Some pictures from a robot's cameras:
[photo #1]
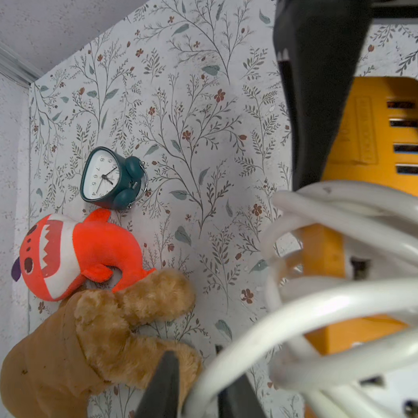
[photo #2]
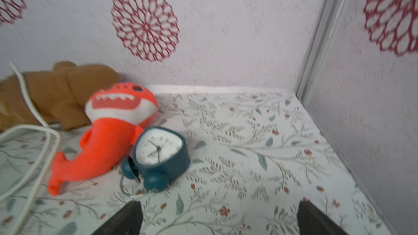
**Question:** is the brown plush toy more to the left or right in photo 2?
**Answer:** Left

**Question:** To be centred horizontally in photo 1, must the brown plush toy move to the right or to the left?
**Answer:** Right

